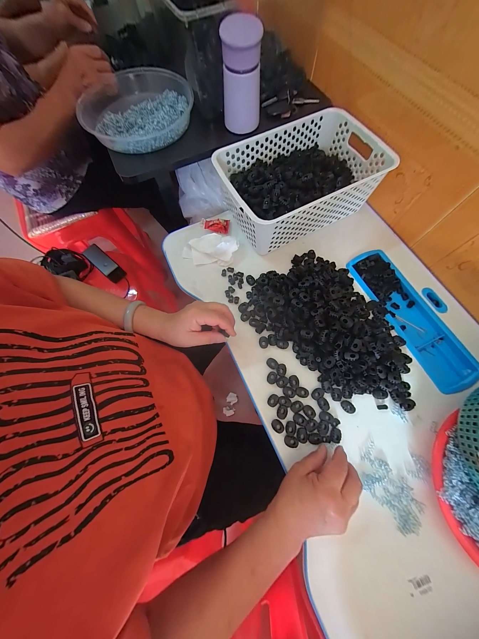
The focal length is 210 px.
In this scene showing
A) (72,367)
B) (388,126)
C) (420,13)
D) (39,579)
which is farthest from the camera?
(388,126)

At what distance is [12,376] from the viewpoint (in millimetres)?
183

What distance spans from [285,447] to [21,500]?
30.5cm

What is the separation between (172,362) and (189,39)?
711 mm

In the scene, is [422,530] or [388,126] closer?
[422,530]

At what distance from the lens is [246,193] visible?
421 millimetres

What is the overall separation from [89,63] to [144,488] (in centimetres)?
87.1

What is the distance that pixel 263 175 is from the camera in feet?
1.414

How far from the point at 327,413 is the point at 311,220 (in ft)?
1.186

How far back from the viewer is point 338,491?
0.260 meters

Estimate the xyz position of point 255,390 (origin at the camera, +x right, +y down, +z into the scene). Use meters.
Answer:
(0.027, 0.126, 0.369)

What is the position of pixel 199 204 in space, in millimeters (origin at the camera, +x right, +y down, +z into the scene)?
(-103, -298, 540)

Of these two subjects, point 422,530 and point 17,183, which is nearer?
point 422,530

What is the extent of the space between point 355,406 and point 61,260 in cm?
86.9

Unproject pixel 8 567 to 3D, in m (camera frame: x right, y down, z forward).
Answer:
(-0.150, 0.161, 0.135)

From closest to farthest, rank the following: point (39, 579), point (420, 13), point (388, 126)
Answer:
1. point (39, 579)
2. point (420, 13)
3. point (388, 126)

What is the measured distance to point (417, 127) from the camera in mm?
371

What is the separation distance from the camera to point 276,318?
1.273ft

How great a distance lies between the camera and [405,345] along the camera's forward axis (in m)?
0.385

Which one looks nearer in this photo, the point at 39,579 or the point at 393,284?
the point at 39,579

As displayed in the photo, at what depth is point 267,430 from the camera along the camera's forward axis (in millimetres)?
346

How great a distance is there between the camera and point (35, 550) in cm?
14.8

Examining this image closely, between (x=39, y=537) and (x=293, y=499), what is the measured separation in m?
0.260
